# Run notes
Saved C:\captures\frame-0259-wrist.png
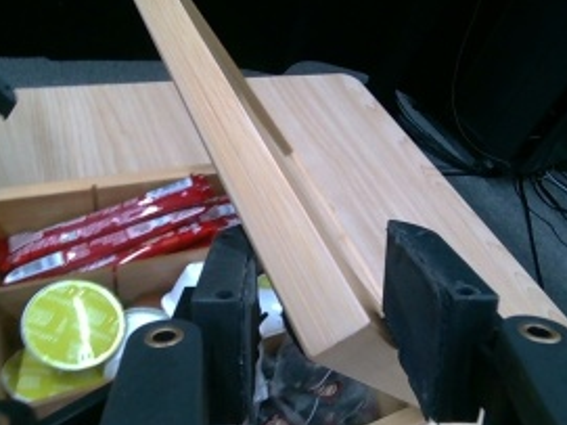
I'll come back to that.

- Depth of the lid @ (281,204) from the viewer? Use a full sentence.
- As far as I can tell, the lid @ (281,204) is 0.3ft from the camera.
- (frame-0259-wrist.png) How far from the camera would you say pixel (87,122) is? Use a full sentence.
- Pixel (87,122) lies at roughly 1.5ft from the camera.
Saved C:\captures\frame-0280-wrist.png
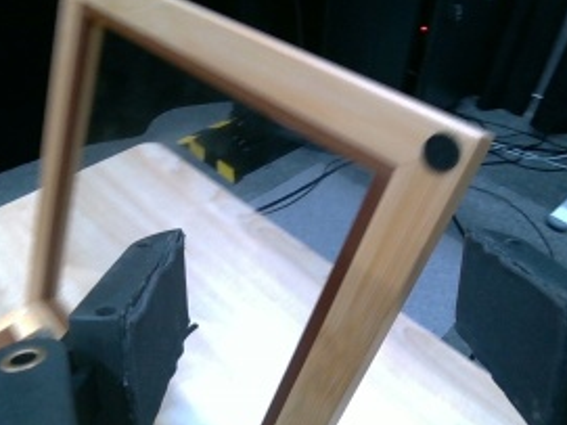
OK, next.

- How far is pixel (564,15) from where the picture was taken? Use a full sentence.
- Seen from the camera, pixel (564,15) lies at a depth of 5.5ft.
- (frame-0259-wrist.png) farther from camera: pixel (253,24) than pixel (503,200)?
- No.
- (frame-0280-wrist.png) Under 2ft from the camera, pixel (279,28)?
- No.
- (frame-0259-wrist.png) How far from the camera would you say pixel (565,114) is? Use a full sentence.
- From where the picture was taken, pixel (565,114) is about 4.8ft away.
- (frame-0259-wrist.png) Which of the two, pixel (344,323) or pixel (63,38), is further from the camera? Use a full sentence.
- Looking at pixel (344,323) and pixel (63,38), the one further back is pixel (63,38).
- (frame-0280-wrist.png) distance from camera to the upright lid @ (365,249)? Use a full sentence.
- The upright lid @ (365,249) has a depth from the camera of 0.5ft.
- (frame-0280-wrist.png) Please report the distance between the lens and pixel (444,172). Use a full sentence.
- The camera is separated from pixel (444,172) by 0.4ft.
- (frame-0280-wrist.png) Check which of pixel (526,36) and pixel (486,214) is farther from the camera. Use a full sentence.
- Given pixel (526,36) and pixel (486,214), the farther one from the lens is pixel (526,36).
